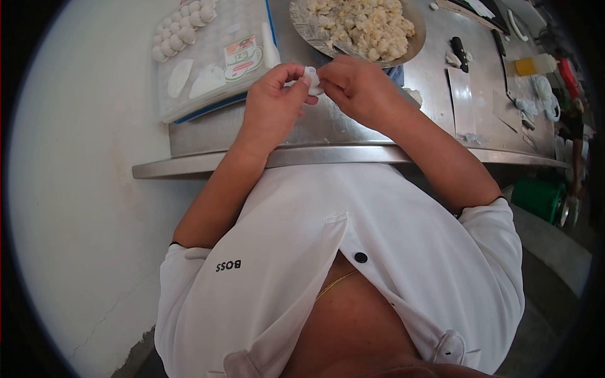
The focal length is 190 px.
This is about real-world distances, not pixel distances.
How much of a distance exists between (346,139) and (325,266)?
1.106 ft

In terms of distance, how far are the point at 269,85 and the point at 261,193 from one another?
0.465 ft

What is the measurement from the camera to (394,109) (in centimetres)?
20.0

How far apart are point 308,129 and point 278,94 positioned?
0.21 m

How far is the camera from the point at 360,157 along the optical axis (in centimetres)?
27.5

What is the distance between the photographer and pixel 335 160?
27.5 centimetres

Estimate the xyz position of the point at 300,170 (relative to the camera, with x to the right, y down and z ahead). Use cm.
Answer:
(-0.6, -1.6, 26.1)

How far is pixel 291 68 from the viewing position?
218mm

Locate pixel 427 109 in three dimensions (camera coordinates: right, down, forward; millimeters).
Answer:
(303, -182, 388)

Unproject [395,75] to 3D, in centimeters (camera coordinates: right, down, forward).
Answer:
(20.8, -24.8, 36.3)

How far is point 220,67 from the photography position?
0.31 metres

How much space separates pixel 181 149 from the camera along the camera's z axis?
1.479ft

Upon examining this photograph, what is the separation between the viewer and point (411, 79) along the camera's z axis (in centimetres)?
37.3

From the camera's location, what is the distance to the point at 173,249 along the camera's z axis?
0.803 feet

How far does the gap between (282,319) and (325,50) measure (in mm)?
412

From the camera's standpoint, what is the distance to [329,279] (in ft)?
0.49
